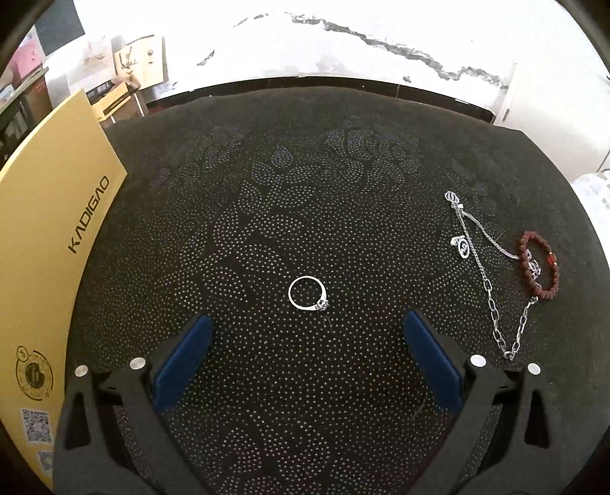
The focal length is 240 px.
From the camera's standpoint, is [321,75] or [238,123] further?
[321,75]

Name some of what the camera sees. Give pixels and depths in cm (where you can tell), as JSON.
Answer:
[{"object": "red bead bracelet", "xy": [540, 267]}, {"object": "yellow box", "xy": [50, 244]}, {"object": "dark patterned cloth", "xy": [305, 190], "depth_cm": 15.8}, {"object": "silver chain", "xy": [488, 286]}, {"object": "silver ring", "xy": [308, 293]}]

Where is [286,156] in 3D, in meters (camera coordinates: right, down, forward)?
(-0.016, -0.073, 0.178)

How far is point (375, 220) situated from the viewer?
14.5 centimetres

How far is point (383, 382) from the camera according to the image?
0.096 metres

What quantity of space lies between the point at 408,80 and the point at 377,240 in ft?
4.998

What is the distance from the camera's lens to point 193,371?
0.273ft

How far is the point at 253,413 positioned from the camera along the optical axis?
0.290ft

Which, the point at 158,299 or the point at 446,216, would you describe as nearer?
the point at 158,299

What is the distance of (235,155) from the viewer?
181 millimetres

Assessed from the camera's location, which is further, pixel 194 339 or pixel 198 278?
pixel 198 278

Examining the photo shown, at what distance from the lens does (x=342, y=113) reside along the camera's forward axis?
0.218 meters

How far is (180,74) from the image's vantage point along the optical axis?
3.318 feet

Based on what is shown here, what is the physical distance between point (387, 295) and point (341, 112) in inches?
7.80

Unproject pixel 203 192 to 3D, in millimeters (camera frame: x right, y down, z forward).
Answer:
(-76, -40, 160)

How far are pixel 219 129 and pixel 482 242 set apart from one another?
258 millimetres

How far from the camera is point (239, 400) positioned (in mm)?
92

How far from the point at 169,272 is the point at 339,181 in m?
0.130
